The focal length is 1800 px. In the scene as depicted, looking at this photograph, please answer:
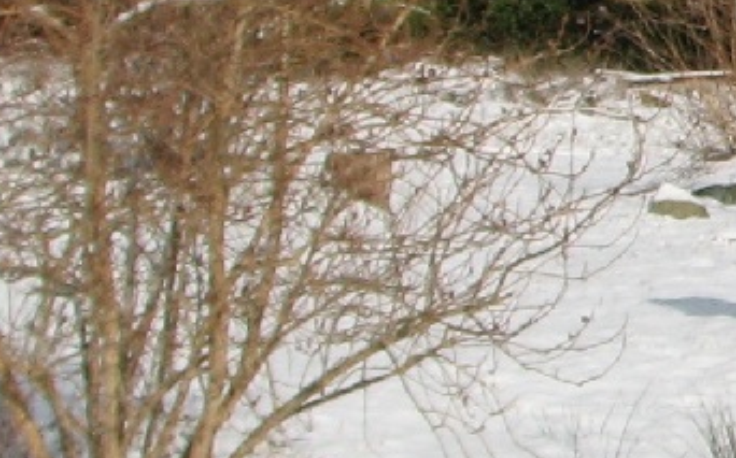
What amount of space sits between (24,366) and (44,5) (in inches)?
38.3

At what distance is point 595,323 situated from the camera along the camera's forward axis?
8.94m

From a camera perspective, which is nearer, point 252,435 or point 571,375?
point 252,435

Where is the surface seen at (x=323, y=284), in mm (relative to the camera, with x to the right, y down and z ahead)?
(-116, 148, 4781)

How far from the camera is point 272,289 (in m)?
4.93

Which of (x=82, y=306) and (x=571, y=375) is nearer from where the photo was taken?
(x=82, y=306)

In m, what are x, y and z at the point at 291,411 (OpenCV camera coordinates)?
(-0.21, 0.51, 5.08)

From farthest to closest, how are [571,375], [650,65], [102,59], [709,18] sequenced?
[650,65], [709,18], [571,375], [102,59]

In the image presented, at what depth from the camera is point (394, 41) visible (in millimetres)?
5054

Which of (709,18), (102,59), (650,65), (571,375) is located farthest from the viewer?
(650,65)

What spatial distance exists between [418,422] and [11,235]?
2890 millimetres

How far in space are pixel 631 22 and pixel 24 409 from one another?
12359mm

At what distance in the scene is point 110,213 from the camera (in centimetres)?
465

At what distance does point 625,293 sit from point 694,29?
5601 mm

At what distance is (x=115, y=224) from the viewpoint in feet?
15.3

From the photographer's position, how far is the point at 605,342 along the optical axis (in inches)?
300

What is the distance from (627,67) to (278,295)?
18012 millimetres

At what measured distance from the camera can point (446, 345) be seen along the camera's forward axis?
16.6ft

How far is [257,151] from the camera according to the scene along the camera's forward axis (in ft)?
15.5

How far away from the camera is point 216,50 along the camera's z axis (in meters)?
4.58

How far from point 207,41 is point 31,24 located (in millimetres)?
469

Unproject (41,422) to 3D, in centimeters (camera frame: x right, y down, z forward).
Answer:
(-124, 74, 697)

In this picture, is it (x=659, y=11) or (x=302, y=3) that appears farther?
(x=659, y=11)
